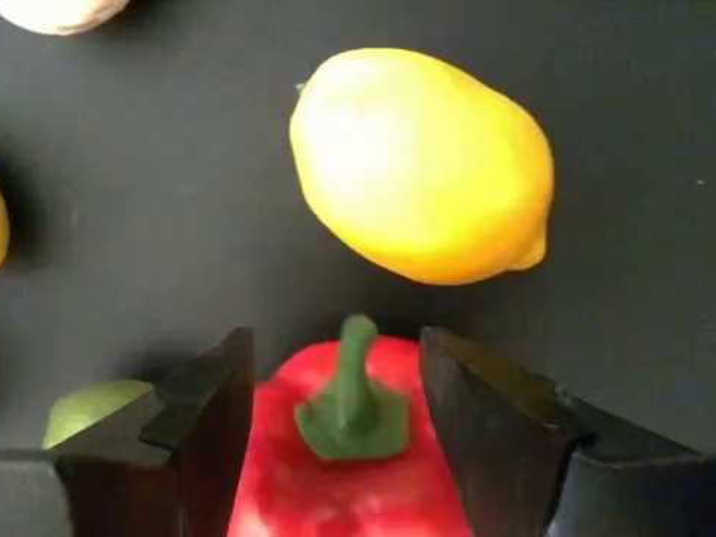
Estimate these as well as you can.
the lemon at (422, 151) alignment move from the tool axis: Right: 0.6 inches; up: 1.8 inches.
